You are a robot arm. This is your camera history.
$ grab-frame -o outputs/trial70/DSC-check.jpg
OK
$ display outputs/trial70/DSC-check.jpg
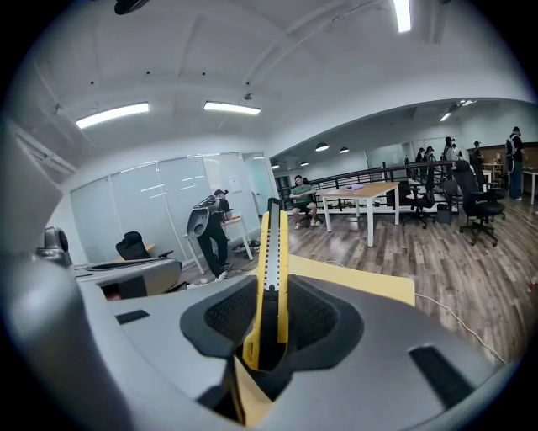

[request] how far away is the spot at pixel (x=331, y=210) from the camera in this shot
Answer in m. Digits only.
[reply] 3.15
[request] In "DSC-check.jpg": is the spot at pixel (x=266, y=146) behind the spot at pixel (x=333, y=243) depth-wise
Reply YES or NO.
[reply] YES
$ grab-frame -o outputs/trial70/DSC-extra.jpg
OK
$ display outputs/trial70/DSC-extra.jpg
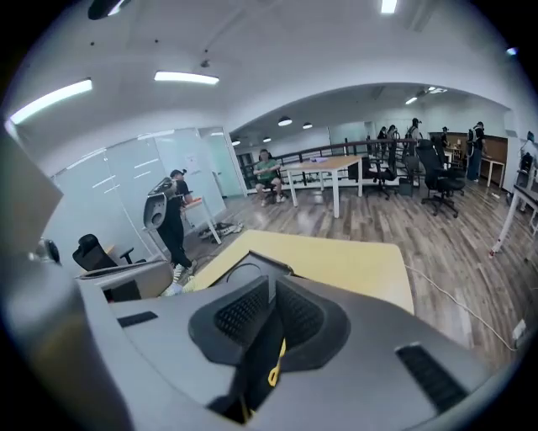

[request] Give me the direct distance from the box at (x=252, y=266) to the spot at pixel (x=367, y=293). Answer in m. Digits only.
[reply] 0.25
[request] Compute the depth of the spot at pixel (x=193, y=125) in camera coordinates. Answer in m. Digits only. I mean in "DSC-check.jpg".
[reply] 2.46
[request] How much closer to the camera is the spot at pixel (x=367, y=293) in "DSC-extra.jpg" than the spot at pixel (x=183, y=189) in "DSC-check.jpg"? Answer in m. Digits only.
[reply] 2.20
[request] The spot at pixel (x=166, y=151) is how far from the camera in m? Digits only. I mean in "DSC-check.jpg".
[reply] 2.13
